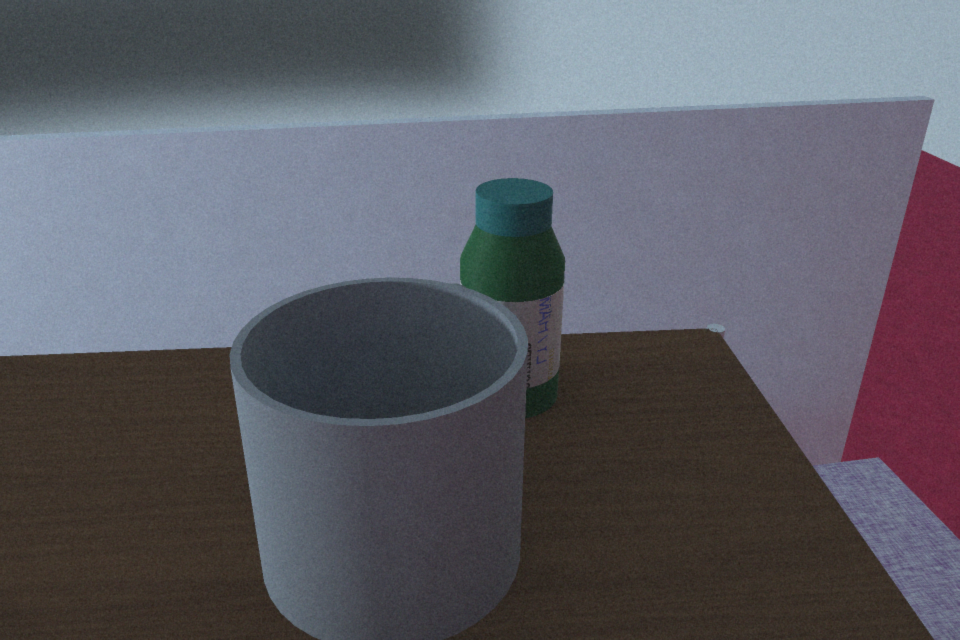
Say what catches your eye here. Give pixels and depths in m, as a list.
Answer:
- mug (384, 486): 0.218 m

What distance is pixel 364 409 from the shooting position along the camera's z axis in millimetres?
303

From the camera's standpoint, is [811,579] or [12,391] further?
[12,391]

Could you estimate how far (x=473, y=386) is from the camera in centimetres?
28.9

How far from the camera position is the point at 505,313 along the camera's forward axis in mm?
262

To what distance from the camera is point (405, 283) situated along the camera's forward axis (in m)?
0.282

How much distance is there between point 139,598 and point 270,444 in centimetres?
8.5

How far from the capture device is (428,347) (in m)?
0.292

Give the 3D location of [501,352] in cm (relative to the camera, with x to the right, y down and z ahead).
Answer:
(0.7, 1.0, 26.9)

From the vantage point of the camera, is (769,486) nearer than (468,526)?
No

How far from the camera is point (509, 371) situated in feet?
0.760

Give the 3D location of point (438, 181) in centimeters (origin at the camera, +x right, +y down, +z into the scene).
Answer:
(-5.0, -16.6, 101.2)

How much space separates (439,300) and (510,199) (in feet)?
0.191

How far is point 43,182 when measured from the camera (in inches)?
36.51

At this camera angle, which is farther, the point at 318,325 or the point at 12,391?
the point at 12,391

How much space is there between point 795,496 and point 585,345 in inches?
5.03

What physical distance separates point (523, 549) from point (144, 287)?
2.758 feet

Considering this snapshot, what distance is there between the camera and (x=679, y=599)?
26.5cm
